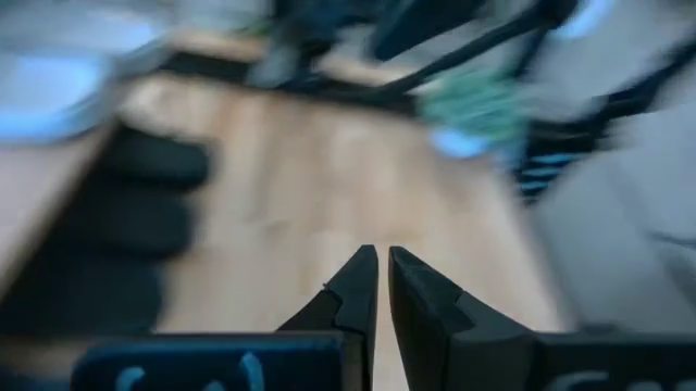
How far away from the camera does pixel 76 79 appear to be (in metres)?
0.319

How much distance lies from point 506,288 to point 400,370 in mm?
180

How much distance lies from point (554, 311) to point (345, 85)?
0.454 metres

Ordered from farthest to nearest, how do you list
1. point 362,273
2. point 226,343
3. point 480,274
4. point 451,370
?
point 480,274 → point 362,273 → point 451,370 → point 226,343

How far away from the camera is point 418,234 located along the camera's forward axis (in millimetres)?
462

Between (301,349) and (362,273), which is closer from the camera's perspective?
(301,349)

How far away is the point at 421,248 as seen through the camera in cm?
44.8

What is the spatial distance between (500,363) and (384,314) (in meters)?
0.364

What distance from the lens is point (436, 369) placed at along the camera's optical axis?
6.3 centimetres

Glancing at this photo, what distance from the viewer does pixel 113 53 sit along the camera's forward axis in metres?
0.354

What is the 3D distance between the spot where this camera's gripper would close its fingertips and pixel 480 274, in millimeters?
375

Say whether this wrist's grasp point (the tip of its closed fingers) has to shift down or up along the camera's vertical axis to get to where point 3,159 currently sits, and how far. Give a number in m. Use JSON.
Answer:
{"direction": "up", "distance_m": 0.053}

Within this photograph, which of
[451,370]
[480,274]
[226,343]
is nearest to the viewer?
[226,343]

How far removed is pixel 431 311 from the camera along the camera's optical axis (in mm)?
65

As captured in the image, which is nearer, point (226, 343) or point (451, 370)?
point (226, 343)

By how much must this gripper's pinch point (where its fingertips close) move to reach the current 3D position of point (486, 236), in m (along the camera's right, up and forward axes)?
(0.179, -0.032, 0.380)

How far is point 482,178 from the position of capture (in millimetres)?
565

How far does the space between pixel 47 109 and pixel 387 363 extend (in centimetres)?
38.1

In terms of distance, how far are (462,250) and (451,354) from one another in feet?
1.407

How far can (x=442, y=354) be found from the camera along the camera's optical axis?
0.198 ft

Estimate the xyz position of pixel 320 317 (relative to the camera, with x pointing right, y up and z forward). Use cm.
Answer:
(-0.6, -2.1, 6.3)

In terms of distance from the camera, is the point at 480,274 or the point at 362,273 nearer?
the point at 362,273

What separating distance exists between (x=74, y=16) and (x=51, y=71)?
10.7cm

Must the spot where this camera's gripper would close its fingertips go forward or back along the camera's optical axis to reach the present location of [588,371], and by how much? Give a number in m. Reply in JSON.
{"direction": "back", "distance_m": 0.074}

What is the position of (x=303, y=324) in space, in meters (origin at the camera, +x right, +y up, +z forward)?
(-0.008, -0.022, 0.063)

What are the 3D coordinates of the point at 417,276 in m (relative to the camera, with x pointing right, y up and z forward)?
(0.015, -0.018, 0.082)

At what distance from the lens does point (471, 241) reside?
0.476 metres
